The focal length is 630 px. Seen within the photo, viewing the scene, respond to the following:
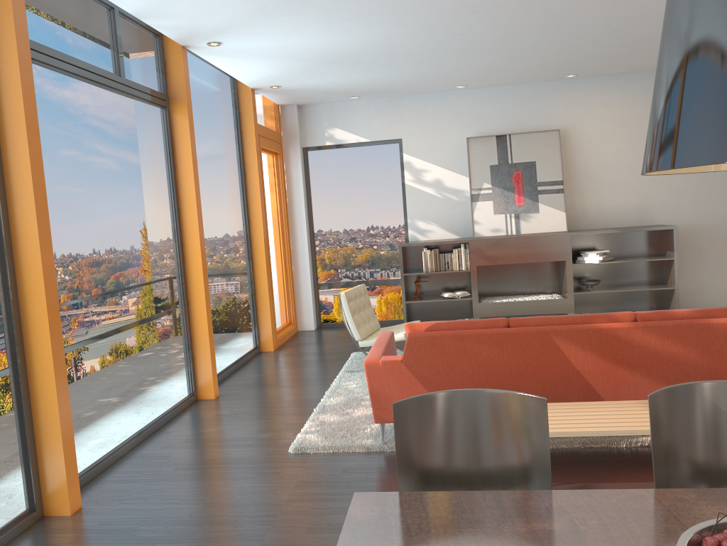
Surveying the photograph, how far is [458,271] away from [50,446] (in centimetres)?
548

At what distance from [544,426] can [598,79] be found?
741 centimetres

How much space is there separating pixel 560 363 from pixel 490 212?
4.59m

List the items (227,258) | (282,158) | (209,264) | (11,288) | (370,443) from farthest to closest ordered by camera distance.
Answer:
(282,158)
(227,258)
(209,264)
(370,443)
(11,288)

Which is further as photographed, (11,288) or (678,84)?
(11,288)

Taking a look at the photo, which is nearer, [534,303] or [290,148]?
[534,303]

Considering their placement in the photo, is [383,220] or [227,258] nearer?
[227,258]

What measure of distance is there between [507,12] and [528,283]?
12.1 feet

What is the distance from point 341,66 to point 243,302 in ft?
9.33

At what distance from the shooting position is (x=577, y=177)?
27.5 feet

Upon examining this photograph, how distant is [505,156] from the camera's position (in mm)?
8307

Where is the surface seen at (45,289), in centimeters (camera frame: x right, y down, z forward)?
(-174, 12, 345)

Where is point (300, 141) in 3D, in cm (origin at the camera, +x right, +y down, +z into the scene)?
(-88, -176, 878)

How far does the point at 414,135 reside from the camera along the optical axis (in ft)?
28.3

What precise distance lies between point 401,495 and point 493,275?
631 cm

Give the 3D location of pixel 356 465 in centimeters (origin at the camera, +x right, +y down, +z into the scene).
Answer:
(-5, 125, 397)

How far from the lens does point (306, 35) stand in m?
5.47

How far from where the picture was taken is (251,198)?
753cm

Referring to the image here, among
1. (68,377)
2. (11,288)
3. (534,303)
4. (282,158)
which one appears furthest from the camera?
(282,158)

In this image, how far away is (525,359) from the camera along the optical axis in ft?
12.8

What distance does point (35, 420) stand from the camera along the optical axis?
11.6ft

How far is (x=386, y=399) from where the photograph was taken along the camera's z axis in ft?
13.5

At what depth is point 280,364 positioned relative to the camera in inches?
273
